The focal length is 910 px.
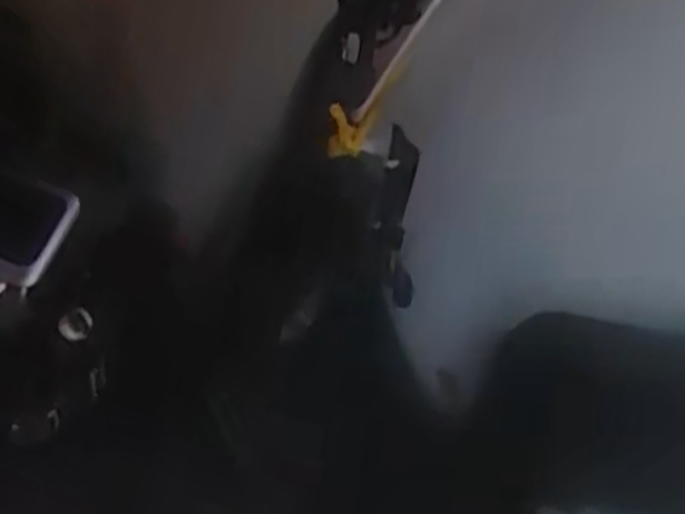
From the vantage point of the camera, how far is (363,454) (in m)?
1.51

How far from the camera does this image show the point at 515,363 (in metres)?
1.40

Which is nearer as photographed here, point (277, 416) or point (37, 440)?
point (37, 440)

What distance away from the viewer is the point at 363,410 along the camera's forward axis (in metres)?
1.50

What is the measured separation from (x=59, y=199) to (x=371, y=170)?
1.698ft

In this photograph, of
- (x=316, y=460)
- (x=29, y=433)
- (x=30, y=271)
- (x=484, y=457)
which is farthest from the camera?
(x=316, y=460)

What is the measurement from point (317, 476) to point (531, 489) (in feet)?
1.21

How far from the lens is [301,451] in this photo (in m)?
1.54

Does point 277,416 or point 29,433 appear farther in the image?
point 277,416

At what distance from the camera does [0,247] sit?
2.837 feet

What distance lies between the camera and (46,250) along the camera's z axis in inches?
33.83

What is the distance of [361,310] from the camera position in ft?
4.75

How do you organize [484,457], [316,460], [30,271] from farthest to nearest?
1. [316,460]
2. [484,457]
3. [30,271]

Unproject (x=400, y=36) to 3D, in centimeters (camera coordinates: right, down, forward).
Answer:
(9.6, -36.7, 151.7)

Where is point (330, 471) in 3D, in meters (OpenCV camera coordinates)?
(-0.020, 0.360, 1.521)

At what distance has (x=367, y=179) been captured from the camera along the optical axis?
128.0 centimetres

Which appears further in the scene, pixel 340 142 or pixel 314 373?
pixel 314 373

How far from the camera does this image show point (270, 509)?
61.66 inches

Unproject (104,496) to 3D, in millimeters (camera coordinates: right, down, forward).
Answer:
(-299, 301, 1131)

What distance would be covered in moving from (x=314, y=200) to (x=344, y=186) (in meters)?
0.17

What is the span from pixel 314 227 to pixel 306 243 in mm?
72

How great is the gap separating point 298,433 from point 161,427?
272mm

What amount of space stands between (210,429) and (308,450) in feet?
0.70
